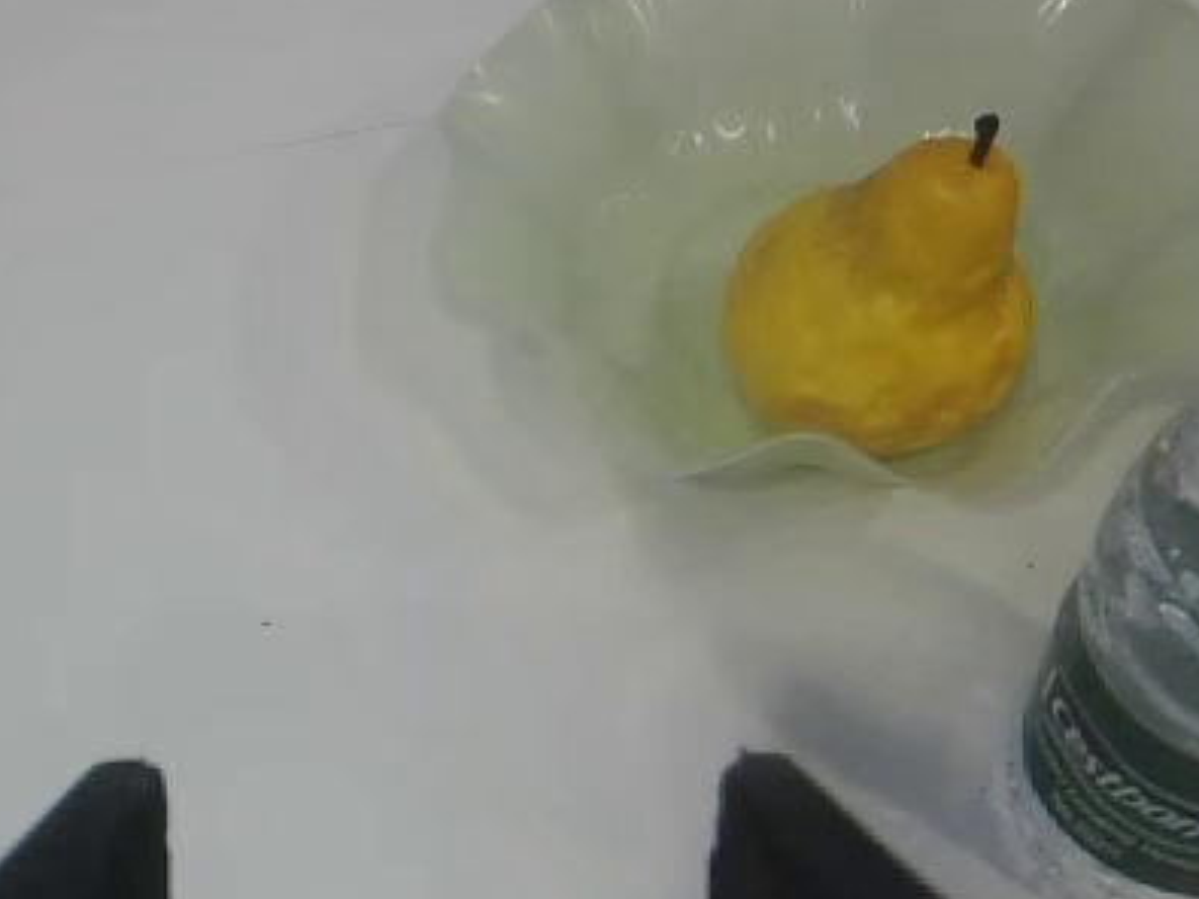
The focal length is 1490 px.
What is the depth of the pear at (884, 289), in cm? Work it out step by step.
Physical size ≈ 6.9 cm
Opposite edges: (834, 189), (959, 439)
Size in the image = √((959 − 834)² + (439 − 189)²) = 280 px
Depth = focal length × physical size / size in the image = 1490 × 6.9 / 280 = 36.7 cm
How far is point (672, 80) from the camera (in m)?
0.462
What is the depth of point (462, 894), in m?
0.340
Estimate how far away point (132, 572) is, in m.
0.407
